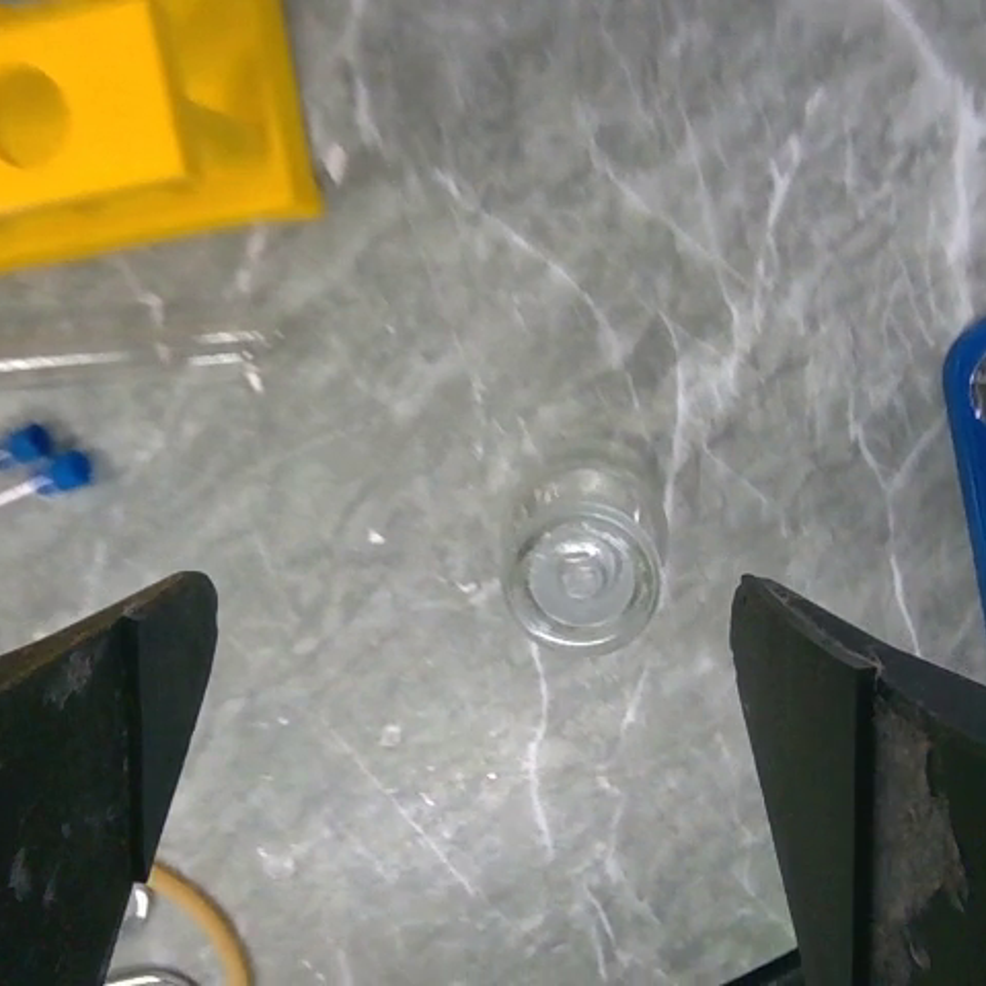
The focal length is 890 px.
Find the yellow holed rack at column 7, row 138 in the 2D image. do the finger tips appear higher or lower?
In the 2D image, the finger tips appear lower than the yellow holed rack at column 7, row 138.

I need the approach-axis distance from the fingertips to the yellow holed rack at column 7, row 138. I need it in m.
Only counting the approach direction, the yellow holed rack at column 7, row 138 is forward of the fingertip plane by 0.111 metres.

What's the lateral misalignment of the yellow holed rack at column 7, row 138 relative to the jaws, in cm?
Seen from the wrist camera, the yellow holed rack at column 7, row 138 is offset from the fingertips by 11.0 centimetres left.

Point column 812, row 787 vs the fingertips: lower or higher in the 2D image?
Point column 812, row 787 is lower in the 2D image.

